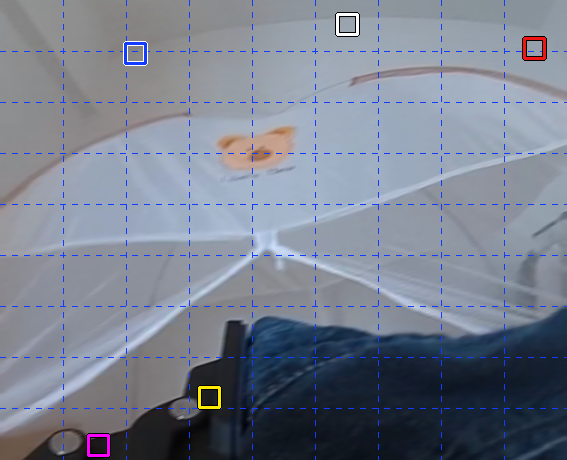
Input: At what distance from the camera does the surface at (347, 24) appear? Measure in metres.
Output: 1.96 metres
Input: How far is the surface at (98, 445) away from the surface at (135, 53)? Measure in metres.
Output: 2.43 metres
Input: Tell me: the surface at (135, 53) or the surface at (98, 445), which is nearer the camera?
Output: The surface at (98, 445)
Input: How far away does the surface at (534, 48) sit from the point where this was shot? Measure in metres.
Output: 1.80 metres
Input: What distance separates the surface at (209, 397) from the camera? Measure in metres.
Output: 0.08 metres
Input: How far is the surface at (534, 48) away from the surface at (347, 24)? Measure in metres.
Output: 1.19 metres
